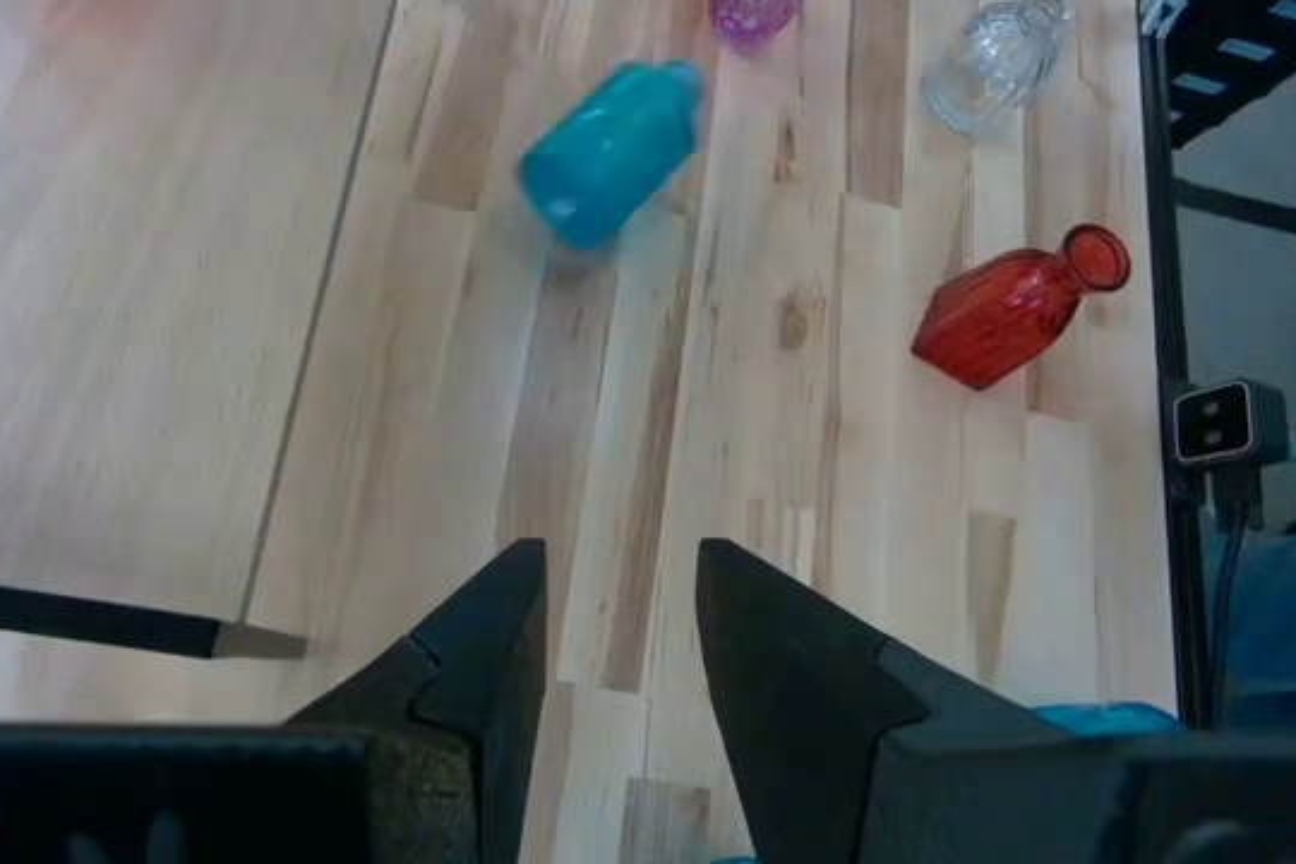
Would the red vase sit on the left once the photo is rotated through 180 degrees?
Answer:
yes
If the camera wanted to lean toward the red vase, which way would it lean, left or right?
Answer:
right
